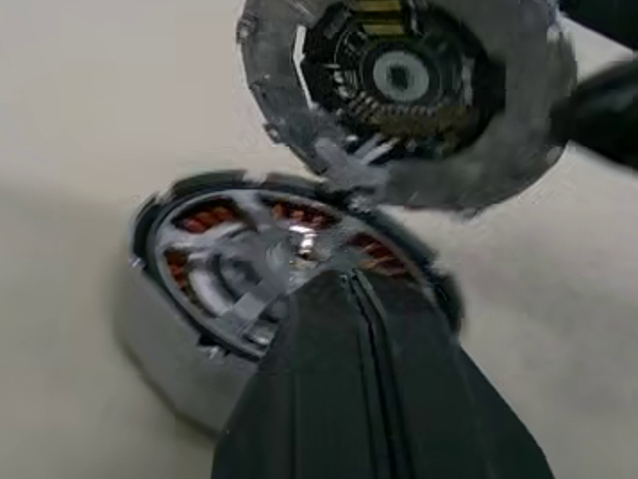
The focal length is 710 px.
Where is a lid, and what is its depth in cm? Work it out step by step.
Location: (410, 61)
Endpoints: (241, 44), (576, 77)
Span in pixels = √((576 − 241)² + (77 − 44)²) = 337 px
Real span ≈ 7.8 cm
Depth = focal length × real span / span in pixels = 710 × 7.8 / 337 = 16.4 cm
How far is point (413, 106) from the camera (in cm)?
16.3
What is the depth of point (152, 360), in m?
0.176
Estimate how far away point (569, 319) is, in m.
0.260
